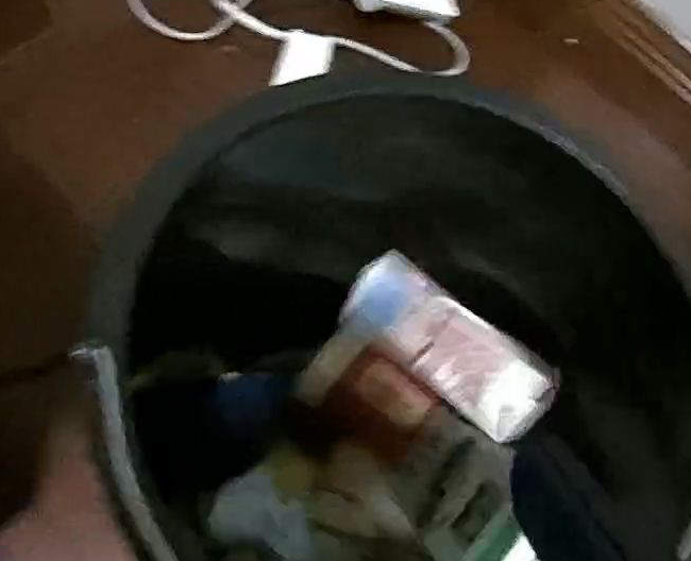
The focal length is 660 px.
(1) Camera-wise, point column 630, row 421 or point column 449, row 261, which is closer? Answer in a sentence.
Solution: In the depth comparison of point column 630, row 421 and point column 449, row 261, the closer one is point column 630, row 421.
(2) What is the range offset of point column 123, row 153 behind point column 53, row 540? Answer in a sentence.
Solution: The depth offset of point column 123, row 153 relative to point column 53, row 540 is 0.134 metres.
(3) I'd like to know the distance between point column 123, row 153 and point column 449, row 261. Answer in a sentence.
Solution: Point column 123, row 153 and point column 449, row 261 are 0.288 metres apart.
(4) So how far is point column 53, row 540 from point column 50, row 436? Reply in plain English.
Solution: Straight-line distance, point column 53, row 540 to point column 50, row 436: 0.071 metres.
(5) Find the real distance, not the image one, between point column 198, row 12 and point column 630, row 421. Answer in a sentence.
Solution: Measured point to point, point column 198, row 12 and point column 630, row 421 are 0.520 metres apart.
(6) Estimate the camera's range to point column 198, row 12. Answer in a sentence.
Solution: The camera's distance to point column 198, row 12 comes out to 0.580 metres.
